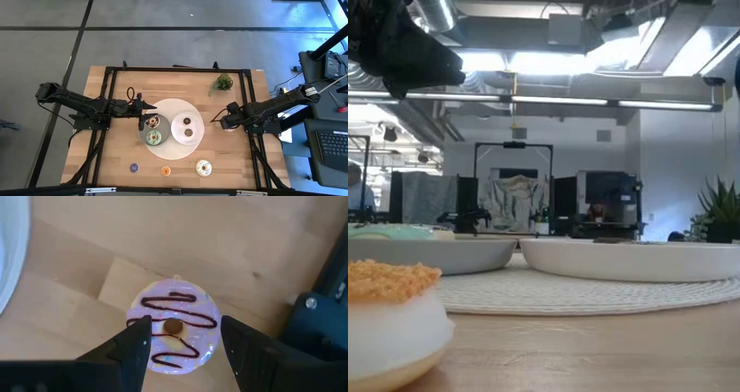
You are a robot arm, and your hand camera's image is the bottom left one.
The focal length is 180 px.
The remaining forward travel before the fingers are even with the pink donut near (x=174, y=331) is 34 mm.
